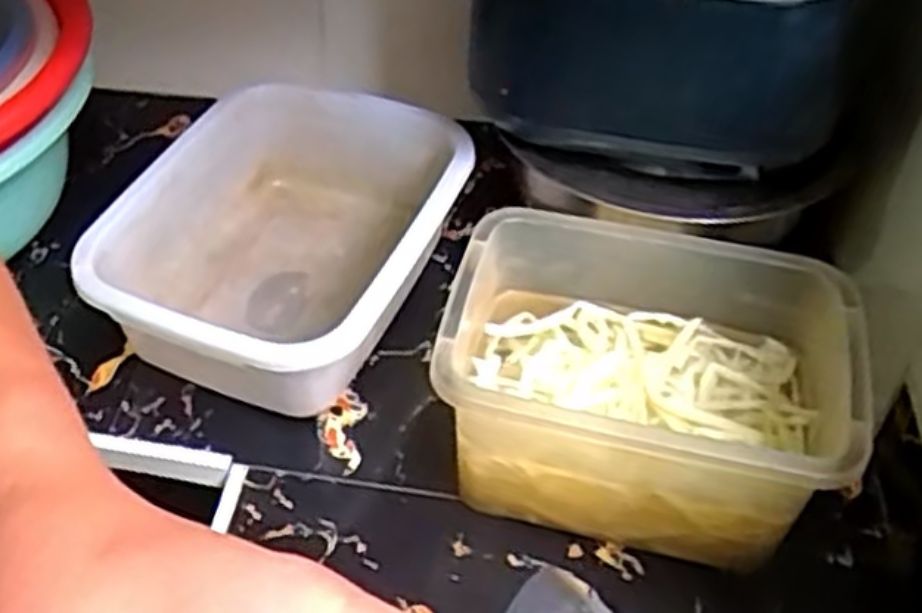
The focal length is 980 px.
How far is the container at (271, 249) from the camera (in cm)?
85.4
